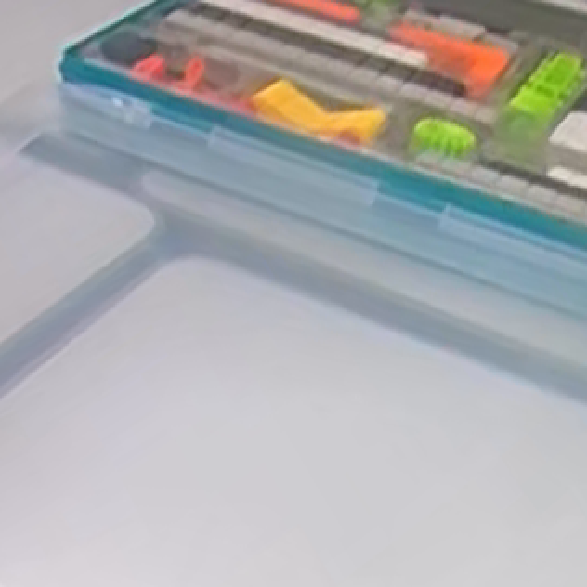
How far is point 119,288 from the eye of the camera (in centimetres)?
53.8

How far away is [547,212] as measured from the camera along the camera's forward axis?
21.90 inches

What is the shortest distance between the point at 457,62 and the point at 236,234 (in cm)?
17.1

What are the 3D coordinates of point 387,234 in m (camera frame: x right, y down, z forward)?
(0.038, -0.024, 0.556)

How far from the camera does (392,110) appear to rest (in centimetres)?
61.6

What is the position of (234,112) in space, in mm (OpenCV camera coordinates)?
(-25, -78, 591)

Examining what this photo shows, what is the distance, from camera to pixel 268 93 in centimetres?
61.0

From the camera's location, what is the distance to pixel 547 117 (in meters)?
0.634

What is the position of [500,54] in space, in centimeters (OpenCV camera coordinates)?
(10.4, -12.0, 68.8)

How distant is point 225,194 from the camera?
573 mm

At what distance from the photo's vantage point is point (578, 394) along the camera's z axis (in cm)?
51.5

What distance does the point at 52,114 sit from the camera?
590 millimetres

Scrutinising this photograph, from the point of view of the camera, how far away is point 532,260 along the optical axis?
0.543m
